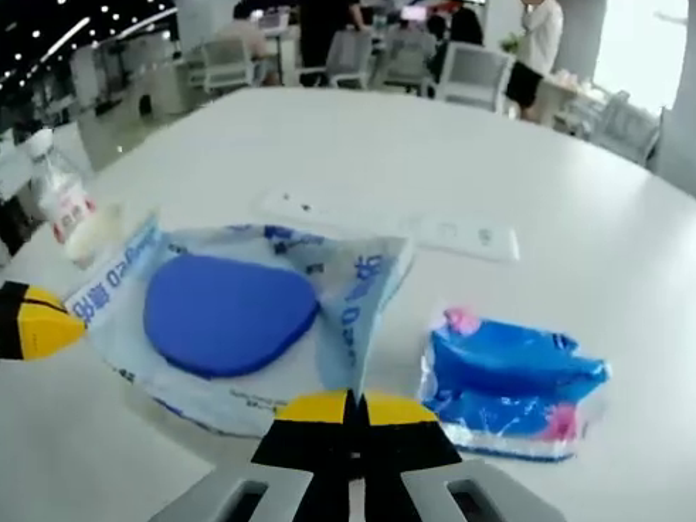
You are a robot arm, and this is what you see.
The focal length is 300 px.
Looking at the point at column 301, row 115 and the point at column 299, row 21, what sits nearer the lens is the point at column 301, row 115.
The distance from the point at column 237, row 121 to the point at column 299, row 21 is 216.4 centimeters.
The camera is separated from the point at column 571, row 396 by 14.5 centimeters.
